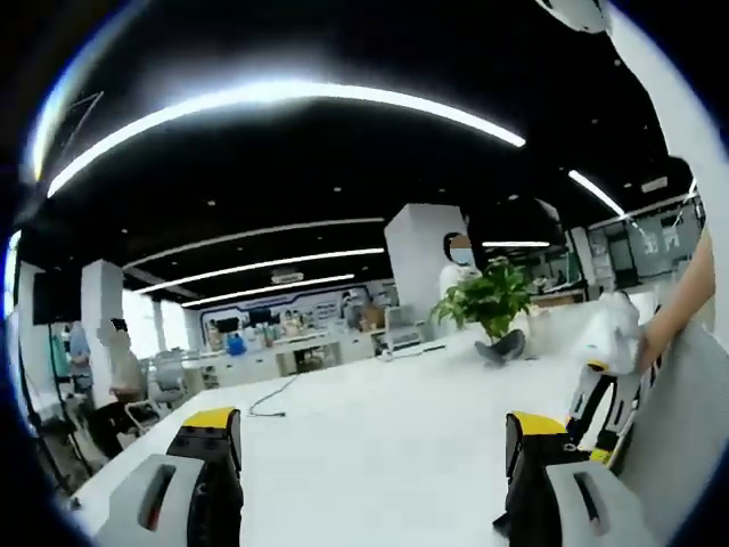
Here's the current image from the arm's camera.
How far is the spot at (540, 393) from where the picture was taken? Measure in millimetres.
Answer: The spot at (540, 393) sits about 386 millimetres away.
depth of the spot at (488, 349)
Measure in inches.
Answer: It's about 25.4 inches away.
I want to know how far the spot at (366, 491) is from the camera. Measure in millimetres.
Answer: That's 248 millimetres.
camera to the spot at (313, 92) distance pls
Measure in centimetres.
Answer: It's roughly 126.3 centimetres from the lens.
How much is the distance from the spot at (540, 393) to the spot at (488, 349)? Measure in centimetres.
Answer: Close to 26.3 centimetres.
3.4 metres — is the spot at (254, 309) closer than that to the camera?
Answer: No.
